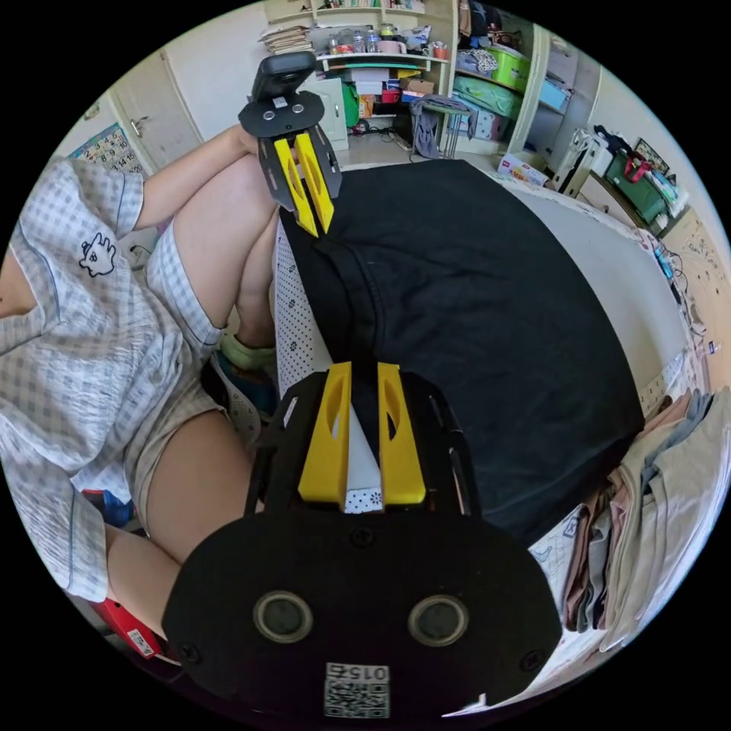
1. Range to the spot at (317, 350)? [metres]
~0.332 m
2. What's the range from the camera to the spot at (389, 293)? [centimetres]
~35.6 cm
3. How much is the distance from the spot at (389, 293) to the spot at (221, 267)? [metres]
~0.464 m
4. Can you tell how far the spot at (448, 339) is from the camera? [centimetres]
~33.4 cm
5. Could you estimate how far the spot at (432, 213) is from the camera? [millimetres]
~407 mm
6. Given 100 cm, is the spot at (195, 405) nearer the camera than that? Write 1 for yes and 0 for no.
1
